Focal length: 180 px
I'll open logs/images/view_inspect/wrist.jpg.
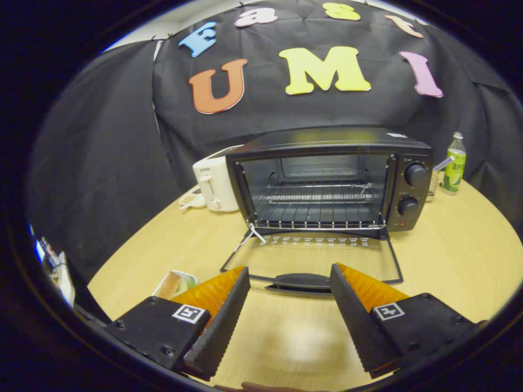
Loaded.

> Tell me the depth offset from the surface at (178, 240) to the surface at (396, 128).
approximately 8.7 cm
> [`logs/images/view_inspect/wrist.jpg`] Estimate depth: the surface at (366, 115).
approximately 49.5 cm
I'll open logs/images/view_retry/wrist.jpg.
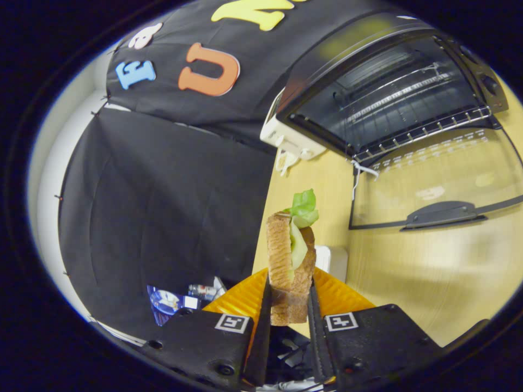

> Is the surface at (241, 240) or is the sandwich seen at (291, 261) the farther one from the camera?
the surface at (241, 240)
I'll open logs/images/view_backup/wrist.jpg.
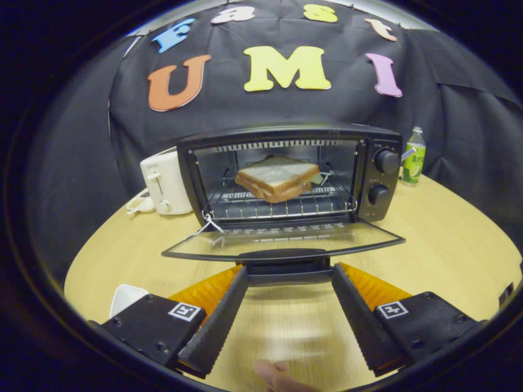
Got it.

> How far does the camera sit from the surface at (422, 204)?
approximately 28.4 cm
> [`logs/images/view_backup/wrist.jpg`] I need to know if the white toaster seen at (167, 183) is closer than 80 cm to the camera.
yes
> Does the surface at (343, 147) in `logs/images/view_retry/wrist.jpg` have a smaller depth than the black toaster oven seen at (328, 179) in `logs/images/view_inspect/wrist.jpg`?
yes
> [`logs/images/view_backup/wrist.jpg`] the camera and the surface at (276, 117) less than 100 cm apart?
yes
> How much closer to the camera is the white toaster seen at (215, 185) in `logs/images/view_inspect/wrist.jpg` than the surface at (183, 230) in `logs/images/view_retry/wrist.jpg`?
38.9 cm
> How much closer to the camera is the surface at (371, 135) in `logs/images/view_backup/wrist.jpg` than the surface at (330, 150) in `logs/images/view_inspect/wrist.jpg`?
3.7 cm
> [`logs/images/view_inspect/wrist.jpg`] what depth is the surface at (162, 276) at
approximately 27.1 cm
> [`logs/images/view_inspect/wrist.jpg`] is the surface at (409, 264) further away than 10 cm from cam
yes
